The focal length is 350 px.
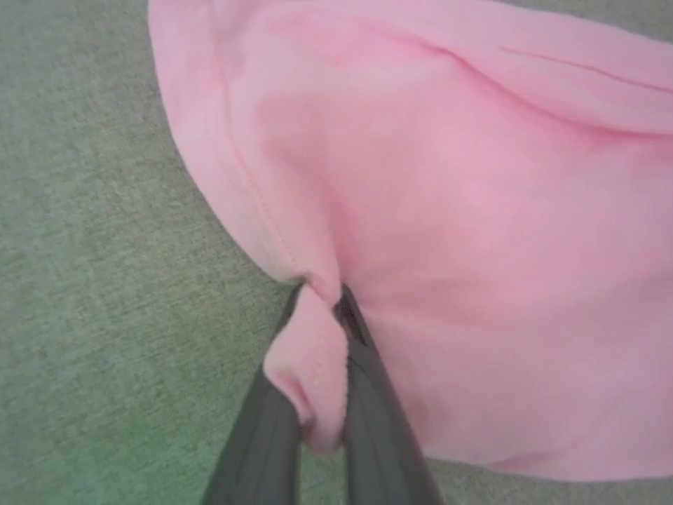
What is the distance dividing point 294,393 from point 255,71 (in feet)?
0.35

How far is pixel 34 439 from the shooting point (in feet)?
0.29

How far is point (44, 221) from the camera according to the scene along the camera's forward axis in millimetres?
102

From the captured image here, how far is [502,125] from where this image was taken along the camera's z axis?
13.6 cm

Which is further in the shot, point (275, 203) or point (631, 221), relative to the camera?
point (631, 221)

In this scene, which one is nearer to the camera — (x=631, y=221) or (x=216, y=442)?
(x=216, y=442)

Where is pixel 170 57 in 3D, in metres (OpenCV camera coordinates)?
(-0.057, -0.067, 0.114)

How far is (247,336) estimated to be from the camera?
0.338ft

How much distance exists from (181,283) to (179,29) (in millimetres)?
90

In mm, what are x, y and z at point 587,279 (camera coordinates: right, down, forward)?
(88, 10, 120)

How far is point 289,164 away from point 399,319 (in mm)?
60

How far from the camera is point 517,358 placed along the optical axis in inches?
4.30

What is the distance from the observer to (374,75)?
0.13 meters

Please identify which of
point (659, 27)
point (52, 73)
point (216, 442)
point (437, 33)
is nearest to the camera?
point (216, 442)

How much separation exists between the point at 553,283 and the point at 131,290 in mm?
136

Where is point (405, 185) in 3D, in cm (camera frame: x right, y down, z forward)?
(2.4, -2.3, 12.1)

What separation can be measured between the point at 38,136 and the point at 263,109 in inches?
2.96

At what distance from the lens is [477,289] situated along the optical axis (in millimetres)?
113

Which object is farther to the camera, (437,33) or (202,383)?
(437,33)

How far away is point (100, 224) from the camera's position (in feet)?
0.34

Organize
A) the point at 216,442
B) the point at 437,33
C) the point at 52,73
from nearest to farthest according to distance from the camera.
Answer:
1. the point at 216,442
2. the point at 52,73
3. the point at 437,33

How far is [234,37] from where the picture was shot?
0.12 m

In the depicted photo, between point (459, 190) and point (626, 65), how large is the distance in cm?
10.6
